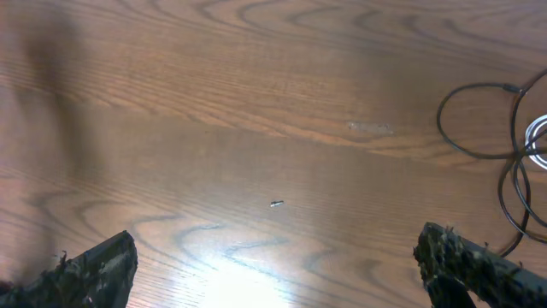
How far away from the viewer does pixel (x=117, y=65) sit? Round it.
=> about 58 centimetres
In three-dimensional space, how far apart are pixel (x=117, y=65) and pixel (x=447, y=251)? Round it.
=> about 67 centimetres
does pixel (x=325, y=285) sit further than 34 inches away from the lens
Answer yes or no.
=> no
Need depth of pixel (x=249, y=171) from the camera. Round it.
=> about 51 centimetres
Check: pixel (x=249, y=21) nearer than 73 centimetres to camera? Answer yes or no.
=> yes
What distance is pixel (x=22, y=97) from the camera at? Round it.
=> about 59 centimetres
